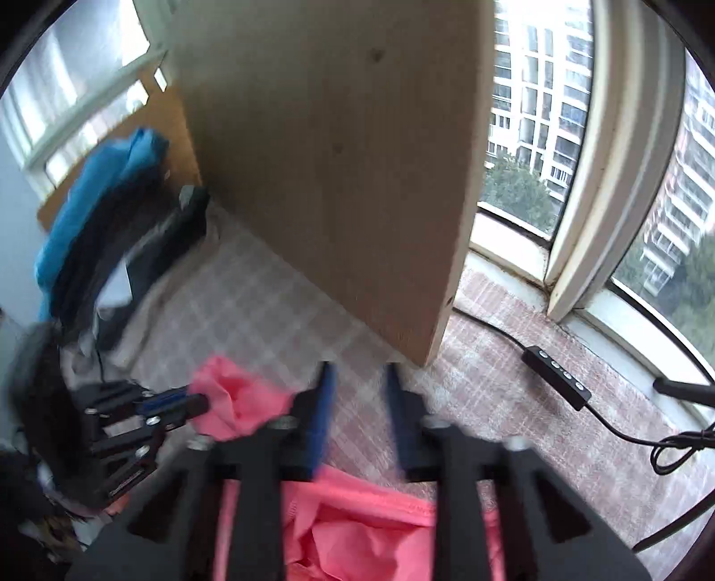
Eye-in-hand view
Q: Camera-to-point (532, 325) range?
Options: 0.33 m | 0.21 m
A: 0.21 m
Q: Taking depth into account, what's the distance between point (247, 97) and point (532, 325)?
Options: 0.32 m | 0.22 m
A: 0.32 m
Q: is point (420, 406) nearer to camera compared to point (350, 389)
Options: No | Yes
A: Yes
Q: which one closer to camera, point (225, 256) or point (247, 97)?
Options: point (247, 97) | point (225, 256)
A: point (247, 97)
Q: Checking: how far is point (483, 107) from my camera right now?
Options: 0.02 m | 0.04 m | 0.08 m
A: 0.08 m
Q: Check: point (181, 257) nearer than 0.2 m to camera?
Options: Yes | No
A: No
